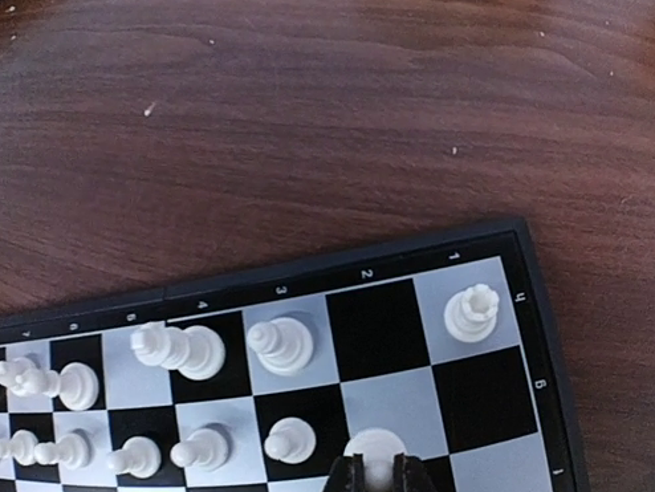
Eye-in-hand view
Prompt: Compute the depth of the point at 654,90 in camera coordinates.
Response: 180 millimeters.

Prompt: Need depth of the point at 143,299 from the camera.
Response: 172 millimeters.

Prompt: Is the point at 131,7 nearer to the point the photo was taken from than the point at 627,491?
Response: No.

Prompt: Where along the depth axis is the point at 267,244, counting from the camera?
Response: 187 millimeters.

Prompt: how far the point at 131,7 from the point at 427,381
Response: 291 millimeters.

Prompt: How far is the point at 143,299 located from the point at 654,90?
Response: 263 millimeters.

Prompt: How far is the point at 627,491 from the point at 625,70?
Response: 202 millimeters.

